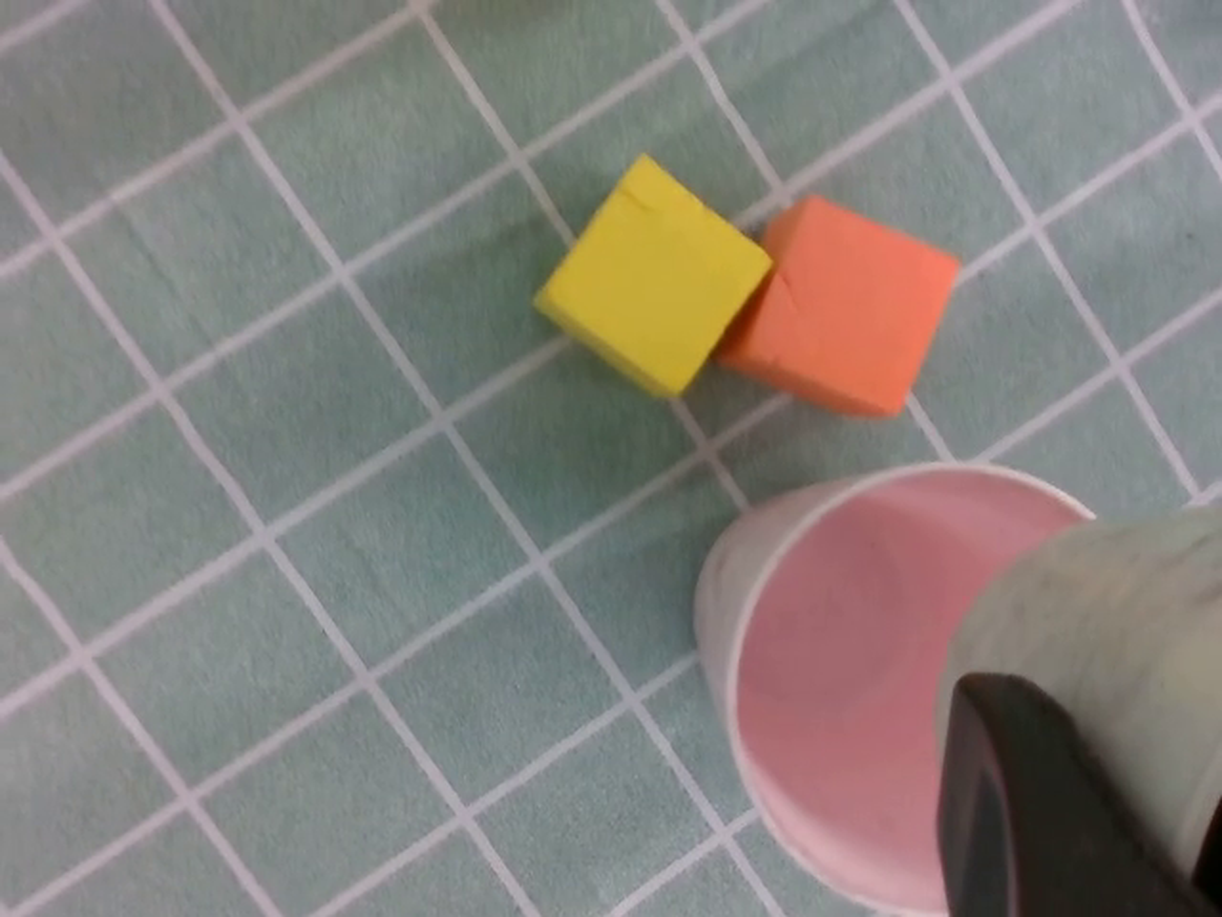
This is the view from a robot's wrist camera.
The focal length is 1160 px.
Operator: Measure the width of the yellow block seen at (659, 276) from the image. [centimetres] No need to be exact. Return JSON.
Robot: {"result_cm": 4}
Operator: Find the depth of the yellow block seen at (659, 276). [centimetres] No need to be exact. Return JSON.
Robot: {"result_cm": 25}
